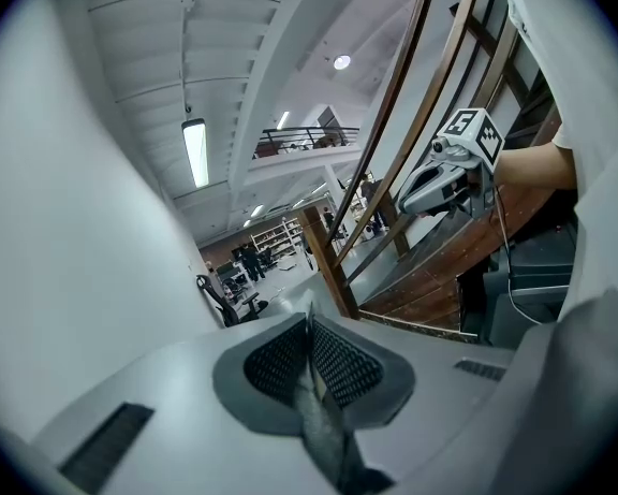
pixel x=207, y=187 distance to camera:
2.64 metres
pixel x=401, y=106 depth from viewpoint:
1.34 metres
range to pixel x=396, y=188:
1.94 metres
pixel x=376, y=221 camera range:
4.35 metres
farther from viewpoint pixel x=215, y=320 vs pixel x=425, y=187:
pixel x=215, y=320
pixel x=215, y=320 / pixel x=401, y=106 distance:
3.33 metres
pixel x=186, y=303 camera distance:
1.07 metres
